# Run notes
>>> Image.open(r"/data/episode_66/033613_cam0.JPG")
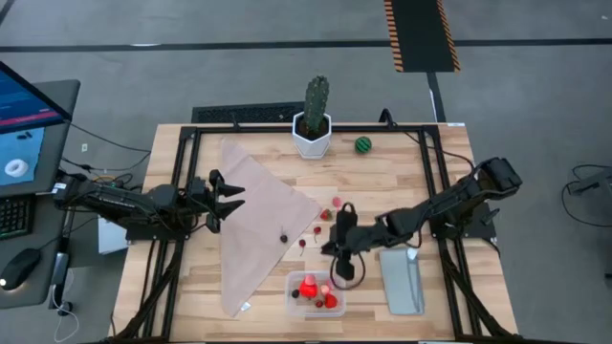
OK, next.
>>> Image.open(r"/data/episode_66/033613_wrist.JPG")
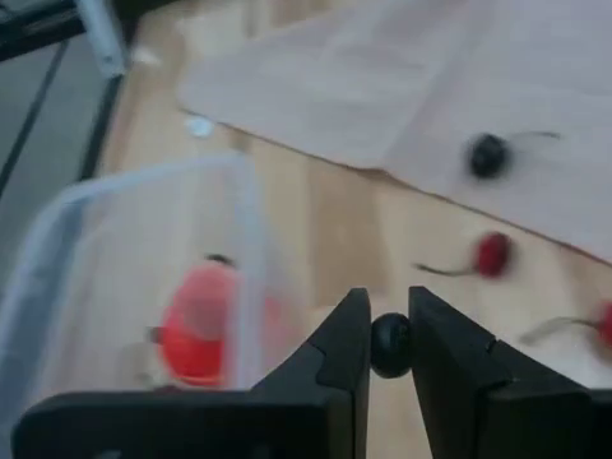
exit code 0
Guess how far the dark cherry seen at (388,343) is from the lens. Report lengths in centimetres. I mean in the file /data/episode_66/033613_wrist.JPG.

9.3 centimetres

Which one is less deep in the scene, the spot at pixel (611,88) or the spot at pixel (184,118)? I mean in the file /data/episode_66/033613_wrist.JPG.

The spot at pixel (611,88)

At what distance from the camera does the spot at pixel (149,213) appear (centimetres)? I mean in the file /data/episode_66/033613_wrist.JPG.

32.6 centimetres

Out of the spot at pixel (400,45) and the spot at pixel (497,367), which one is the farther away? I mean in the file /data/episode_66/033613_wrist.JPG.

The spot at pixel (400,45)

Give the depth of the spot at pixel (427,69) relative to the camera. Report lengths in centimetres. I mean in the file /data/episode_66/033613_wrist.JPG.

30.2 centimetres

